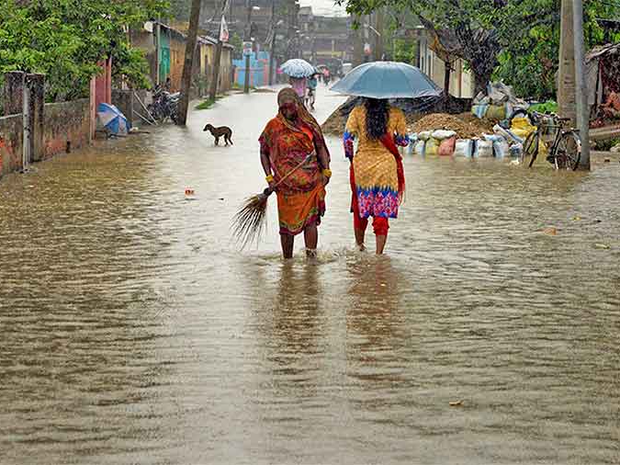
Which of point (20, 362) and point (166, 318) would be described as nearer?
point (20, 362)

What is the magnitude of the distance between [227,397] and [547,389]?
4.78 ft

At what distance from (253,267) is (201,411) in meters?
4.52

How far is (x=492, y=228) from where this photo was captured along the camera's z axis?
1314cm

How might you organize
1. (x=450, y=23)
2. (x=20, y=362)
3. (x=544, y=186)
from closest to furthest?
(x=20, y=362), (x=544, y=186), (x=450, y=23)

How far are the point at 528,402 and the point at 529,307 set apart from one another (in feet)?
8.64

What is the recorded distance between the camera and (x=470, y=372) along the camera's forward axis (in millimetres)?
6797

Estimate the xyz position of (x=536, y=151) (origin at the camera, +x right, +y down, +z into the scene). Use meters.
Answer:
(3.47, -1.24, 21.68)

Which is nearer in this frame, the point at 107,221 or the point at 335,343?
the point at 335,343

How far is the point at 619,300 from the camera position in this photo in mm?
9077

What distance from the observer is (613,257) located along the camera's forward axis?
11.1 m

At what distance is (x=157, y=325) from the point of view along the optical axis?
799cm

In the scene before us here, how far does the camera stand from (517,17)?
31.2m

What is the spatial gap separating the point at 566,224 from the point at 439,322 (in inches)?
218

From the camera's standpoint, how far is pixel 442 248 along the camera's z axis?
11.6 meters

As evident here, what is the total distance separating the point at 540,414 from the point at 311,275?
4.31 meters

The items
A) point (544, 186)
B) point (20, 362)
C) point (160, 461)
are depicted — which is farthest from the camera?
point (544, 186)

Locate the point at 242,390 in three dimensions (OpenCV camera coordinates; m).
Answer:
(-0.30, 0.71, 6.38)

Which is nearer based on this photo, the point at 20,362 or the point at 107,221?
the point at 20,362

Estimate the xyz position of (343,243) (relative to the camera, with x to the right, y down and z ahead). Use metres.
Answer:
(0.29, 0.09, 11.97)

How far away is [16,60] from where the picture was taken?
23.6m

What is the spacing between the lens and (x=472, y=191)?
17.1 metres

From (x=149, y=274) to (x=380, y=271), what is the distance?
1.68 metres
